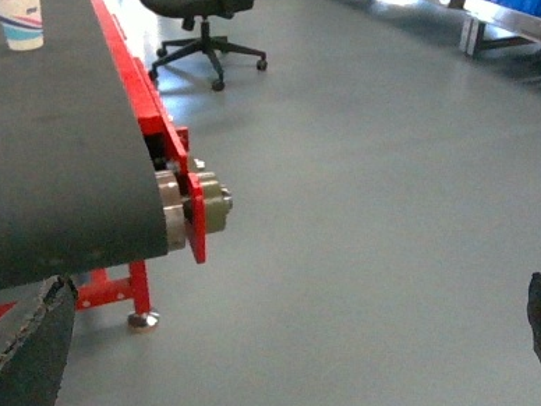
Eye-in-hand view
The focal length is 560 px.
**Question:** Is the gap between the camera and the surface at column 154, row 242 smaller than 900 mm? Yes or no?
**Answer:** Yes.

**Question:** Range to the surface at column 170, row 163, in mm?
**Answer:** It's roughly 640 mm from the lens.

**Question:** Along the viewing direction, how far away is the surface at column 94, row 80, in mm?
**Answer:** 781 mm from the camera.

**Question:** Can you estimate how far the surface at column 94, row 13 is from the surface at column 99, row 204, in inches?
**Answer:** Close to 25.7 in.

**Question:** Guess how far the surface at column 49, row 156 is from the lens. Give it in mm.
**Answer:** I'd say 594 mm.

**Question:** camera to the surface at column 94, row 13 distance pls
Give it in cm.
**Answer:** About 105.7 cm from the camera.

